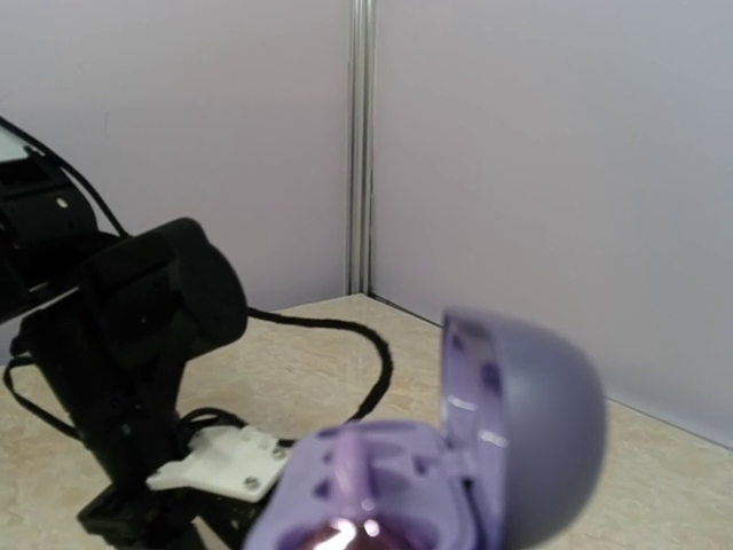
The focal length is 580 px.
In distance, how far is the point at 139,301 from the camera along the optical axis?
27.8 centimetres

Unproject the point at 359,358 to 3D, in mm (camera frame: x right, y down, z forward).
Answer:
(-2, 104, 732)

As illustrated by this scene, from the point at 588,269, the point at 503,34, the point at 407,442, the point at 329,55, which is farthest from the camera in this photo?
the point at 329,55

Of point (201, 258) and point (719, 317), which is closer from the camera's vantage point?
point (201, 258)

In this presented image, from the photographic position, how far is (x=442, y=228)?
864mm

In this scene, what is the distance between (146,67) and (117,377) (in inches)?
22.70

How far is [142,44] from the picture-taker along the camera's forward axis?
2.392 ft

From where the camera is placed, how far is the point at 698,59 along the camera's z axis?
524 millimetres

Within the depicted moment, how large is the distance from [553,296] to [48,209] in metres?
0.595

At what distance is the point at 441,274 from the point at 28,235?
2.211 ft

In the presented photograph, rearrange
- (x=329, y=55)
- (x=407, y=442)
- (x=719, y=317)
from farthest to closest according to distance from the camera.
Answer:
(x=329, y=55) > (x=719, y=317) > (x=407, y=442)

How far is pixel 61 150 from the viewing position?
0.701 m

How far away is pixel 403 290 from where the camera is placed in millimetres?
957

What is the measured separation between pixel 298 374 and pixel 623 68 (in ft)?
1.674

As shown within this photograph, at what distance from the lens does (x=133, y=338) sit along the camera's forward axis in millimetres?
279

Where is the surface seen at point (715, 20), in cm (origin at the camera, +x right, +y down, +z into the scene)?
(35.3, -25.4, 50.1)

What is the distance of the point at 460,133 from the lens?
2.639ft

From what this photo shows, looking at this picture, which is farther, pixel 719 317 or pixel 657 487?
pixel 719 317

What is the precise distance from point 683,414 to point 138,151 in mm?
758

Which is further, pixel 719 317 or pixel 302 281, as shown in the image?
pixel 302 281

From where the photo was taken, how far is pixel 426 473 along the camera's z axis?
0.277ft

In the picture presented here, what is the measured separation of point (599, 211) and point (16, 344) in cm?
59.5

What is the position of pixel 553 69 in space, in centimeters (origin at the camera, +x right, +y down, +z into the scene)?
(23.3, -24.9, 66.6)
